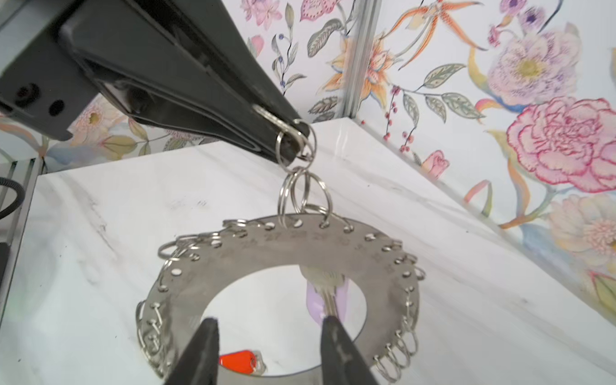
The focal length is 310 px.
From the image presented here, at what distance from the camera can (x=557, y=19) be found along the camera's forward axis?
470mm

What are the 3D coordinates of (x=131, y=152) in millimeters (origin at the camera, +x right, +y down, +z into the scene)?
(-390, -83, 619)

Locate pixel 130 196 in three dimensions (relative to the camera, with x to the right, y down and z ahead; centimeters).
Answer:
(-30.8, 0.6, 49.3)

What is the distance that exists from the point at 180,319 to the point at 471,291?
442 mm

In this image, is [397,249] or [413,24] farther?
[413,24]

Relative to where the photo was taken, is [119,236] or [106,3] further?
[119,236]

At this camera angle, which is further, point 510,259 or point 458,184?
point 458,184

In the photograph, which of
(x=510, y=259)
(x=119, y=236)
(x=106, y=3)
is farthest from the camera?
(x=510, y=259)

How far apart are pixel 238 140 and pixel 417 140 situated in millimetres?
666

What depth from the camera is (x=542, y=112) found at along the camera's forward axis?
1.696 feet

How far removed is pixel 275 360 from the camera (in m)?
0.357

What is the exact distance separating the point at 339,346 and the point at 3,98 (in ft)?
0.360

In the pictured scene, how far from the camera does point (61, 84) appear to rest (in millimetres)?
89

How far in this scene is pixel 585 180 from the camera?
49.9 cm

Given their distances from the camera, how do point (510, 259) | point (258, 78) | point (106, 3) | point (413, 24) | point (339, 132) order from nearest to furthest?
point (106, 3) < point (258, 78) < point (510, 259) < point (413, 24) < point (339, 132)

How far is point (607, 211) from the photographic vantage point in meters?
0.491

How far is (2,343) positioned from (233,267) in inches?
14.73

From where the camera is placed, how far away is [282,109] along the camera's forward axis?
0.104 meters

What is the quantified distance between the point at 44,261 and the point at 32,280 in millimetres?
27

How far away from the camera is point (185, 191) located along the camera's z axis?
52.4 centimetres

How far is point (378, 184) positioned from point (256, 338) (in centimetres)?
36.6

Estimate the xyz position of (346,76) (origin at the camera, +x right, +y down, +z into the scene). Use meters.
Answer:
(0.097, -0.294, 0.808)

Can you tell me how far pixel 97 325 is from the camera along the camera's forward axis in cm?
34.3
